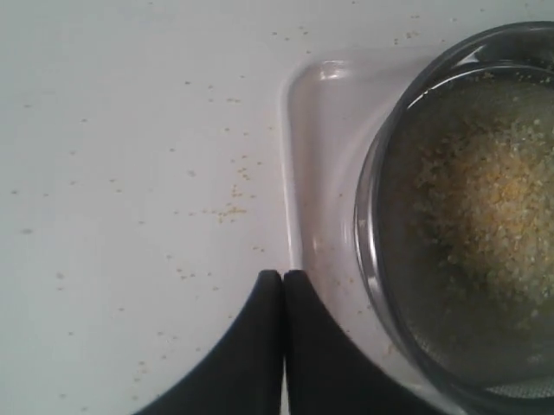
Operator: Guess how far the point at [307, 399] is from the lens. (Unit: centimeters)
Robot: 6.2cm.
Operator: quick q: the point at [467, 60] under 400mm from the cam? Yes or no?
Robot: Yes.
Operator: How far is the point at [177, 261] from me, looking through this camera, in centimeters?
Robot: 23.6cm.
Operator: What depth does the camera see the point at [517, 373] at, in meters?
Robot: 0.239m.
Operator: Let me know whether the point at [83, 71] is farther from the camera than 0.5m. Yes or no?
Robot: No.
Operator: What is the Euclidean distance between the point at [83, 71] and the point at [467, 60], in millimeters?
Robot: 221mm.
